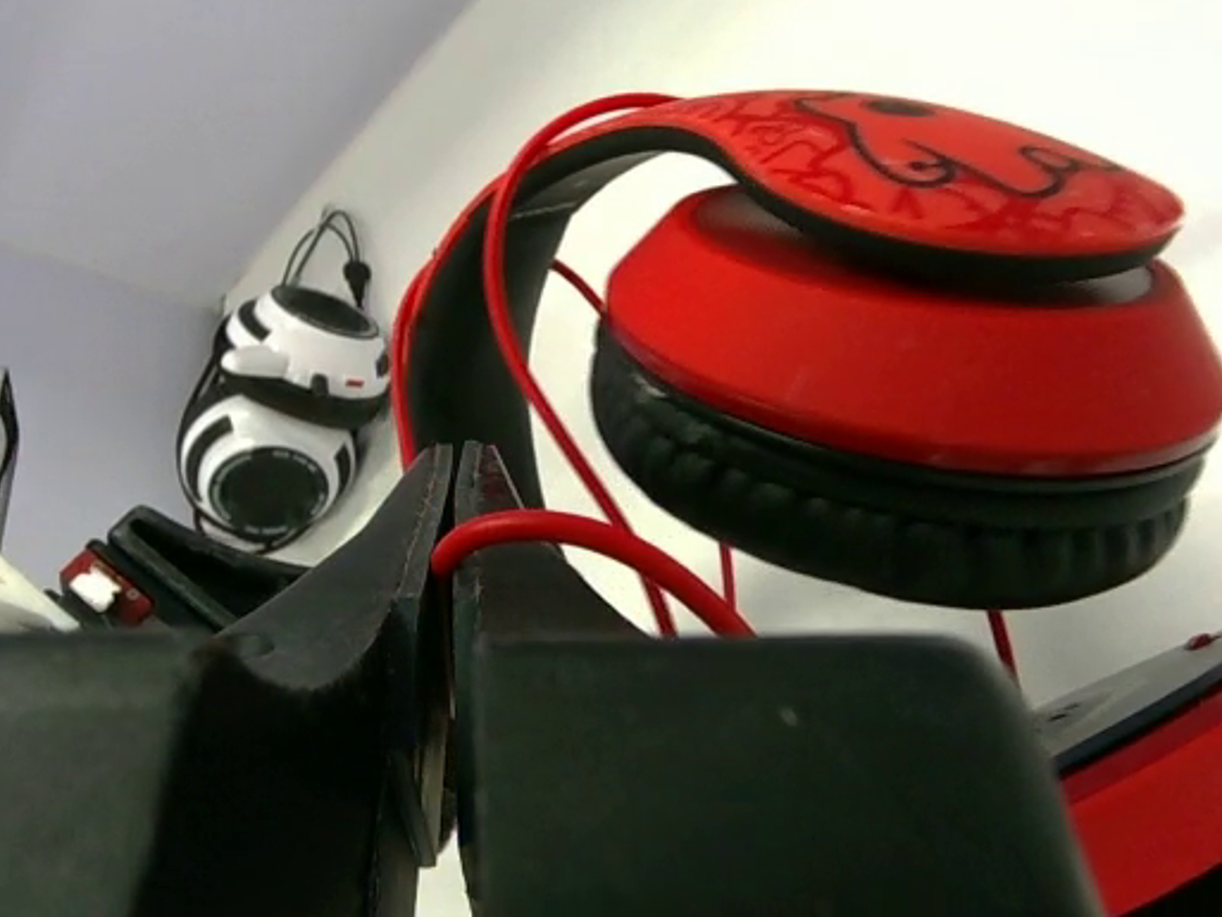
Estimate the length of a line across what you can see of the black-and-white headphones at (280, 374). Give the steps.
Actual size ~ 9.9 cm
Opposite edges: (213, 344), (376, 418)
Size in pixels = sqrt((376 - 213)**2 + (418 - 344)**2) = 179 px
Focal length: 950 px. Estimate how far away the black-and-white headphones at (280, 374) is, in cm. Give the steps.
Distance = focal length * actual size / size in pixels = 950 * 9.9 / 179 = 52.5 cm
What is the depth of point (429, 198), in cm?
58.8
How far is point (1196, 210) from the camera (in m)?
0.246
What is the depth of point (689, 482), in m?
0.120
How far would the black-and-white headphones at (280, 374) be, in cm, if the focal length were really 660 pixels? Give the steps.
Distance = focal length * actual size / size in pixels = 660 * 9.9 / 179 = 36.5 cm
